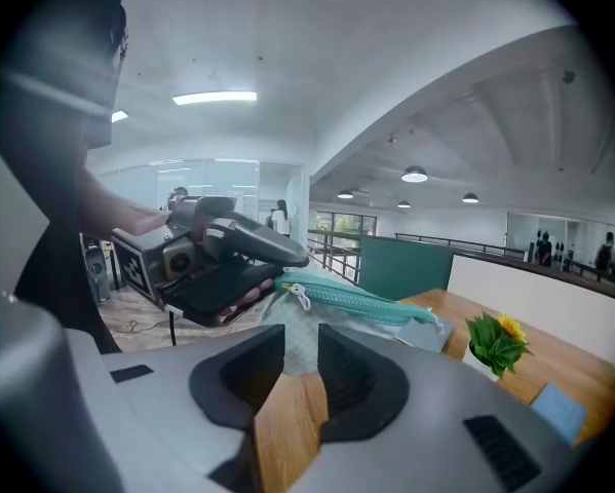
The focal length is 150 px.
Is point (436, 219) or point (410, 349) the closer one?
point (410, 349)

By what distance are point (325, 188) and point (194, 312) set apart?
188.66 inches

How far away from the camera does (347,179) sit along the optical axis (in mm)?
4458

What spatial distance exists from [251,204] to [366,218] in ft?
11.86

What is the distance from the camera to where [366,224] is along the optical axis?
4.91 metres

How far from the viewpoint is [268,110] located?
2.43 metres

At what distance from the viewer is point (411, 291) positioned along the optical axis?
873 mm

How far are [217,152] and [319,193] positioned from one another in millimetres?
2946

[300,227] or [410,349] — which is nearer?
[410,349]

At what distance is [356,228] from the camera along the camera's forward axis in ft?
16.08

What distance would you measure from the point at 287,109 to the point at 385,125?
221.0cm

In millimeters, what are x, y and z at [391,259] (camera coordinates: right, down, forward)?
(586, 88, 1006)

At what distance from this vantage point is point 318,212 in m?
4.71

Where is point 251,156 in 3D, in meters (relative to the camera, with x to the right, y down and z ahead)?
(-1.080, -1.746, 2.658)

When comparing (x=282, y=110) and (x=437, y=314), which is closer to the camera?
(x=437, y=314)

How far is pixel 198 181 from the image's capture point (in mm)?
2492

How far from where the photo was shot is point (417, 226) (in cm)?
511.8
